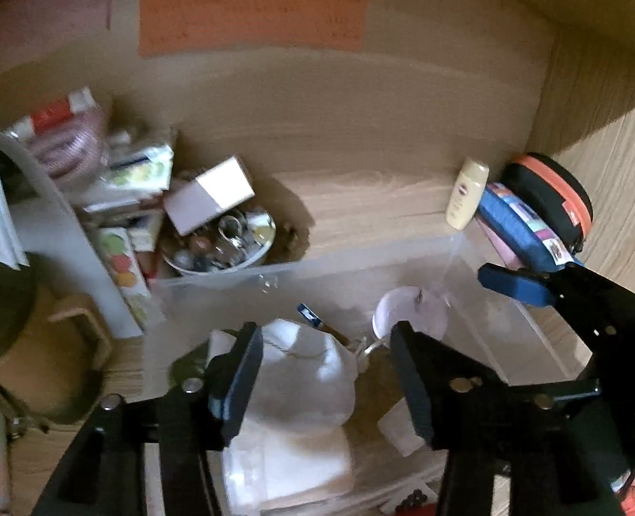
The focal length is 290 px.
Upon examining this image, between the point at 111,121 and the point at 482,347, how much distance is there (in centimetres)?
39.8

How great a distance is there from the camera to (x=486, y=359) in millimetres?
218

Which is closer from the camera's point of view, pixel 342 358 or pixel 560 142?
pixel 342 358

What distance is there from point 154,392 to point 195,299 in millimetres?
80

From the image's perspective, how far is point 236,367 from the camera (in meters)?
0.090

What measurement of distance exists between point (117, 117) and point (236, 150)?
12.6 centimetres

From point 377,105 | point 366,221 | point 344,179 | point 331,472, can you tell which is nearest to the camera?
point 331,472

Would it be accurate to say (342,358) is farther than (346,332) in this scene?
No

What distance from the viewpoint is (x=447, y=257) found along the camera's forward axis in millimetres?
253

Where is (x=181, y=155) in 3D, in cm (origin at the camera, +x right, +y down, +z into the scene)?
(-13.3, -9.8, 25.1)

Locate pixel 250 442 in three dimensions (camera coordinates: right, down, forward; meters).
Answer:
(-0.033, 0.089, 0.119)

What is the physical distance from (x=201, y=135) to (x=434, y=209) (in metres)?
0.325

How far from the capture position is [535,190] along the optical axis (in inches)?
12.05

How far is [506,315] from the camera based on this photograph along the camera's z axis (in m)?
0.194

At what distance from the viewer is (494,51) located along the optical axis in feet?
0.817

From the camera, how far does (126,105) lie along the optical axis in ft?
0.651

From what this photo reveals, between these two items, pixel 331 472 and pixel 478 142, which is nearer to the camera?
pixel 331 472

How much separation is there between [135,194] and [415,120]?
0.968ft

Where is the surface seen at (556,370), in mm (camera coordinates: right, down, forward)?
(165, 79, 143)

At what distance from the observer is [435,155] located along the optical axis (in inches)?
13.46

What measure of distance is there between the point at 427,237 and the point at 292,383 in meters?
0.291

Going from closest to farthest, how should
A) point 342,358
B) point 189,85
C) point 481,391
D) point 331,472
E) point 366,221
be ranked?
point 481,391 < point 331,472 < point 342,358 < point 189,85 < point 366,221

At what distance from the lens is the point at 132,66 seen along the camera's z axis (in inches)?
6.97
